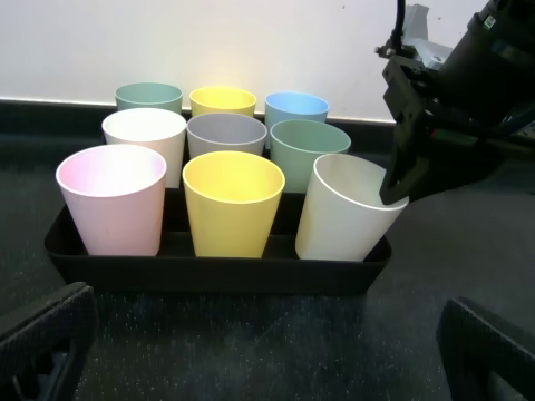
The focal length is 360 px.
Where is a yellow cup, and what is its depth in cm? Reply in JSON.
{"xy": [232, 203], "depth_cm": 23.9}
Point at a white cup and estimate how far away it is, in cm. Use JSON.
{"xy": [340, 217], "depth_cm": 25.3}
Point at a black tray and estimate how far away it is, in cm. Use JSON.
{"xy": [224, 273], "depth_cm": 26.8}
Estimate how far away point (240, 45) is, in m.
0.431
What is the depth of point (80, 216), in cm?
24.4
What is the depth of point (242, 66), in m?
0.444
